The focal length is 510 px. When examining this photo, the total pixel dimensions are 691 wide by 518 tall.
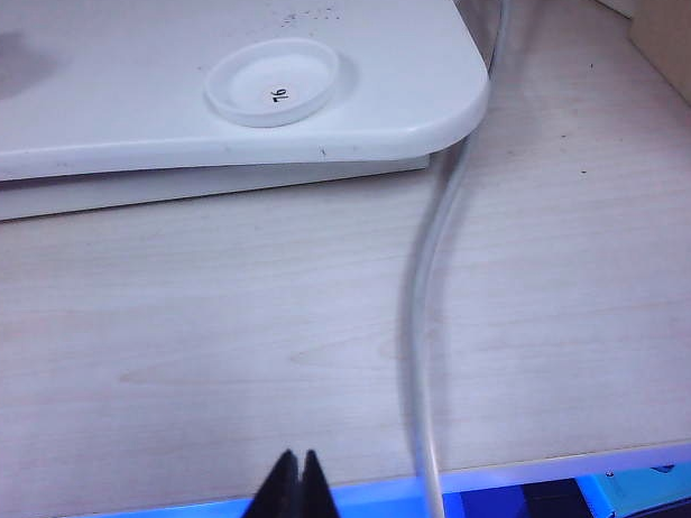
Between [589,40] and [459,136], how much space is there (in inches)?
8.18

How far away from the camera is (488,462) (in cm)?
19.0

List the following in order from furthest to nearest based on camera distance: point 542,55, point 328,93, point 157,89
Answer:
point 542,55
point 157,89
point 328,93

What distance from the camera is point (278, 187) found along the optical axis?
0.977 ft

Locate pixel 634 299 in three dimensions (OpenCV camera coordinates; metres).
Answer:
(0.130, 0.018, 0.230)

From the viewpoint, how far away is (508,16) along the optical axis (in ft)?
1.25

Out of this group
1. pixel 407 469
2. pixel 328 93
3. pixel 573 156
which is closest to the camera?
pixel 407 469

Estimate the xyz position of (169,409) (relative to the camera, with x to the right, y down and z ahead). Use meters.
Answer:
(-0.073, 0.063, 0.214)

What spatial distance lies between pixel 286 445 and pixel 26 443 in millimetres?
107

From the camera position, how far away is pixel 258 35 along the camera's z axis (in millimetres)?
299

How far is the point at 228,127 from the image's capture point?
0.24 meters

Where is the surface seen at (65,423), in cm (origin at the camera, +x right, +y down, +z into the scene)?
(-11.6, 6.8, 21.4)

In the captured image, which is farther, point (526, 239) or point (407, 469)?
point (526, 239)

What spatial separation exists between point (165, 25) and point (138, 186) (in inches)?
4.44

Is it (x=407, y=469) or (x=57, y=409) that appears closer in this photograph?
(x=407, y=469)

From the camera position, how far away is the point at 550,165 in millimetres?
291

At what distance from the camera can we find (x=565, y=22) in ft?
1.29

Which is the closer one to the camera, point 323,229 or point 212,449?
point 212,449

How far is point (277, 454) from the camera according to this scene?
0.20 m

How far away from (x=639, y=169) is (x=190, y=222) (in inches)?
9.89

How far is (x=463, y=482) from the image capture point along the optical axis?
7.46 inches

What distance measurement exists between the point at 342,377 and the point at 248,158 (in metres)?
0.11

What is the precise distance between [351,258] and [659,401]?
0.14 metres
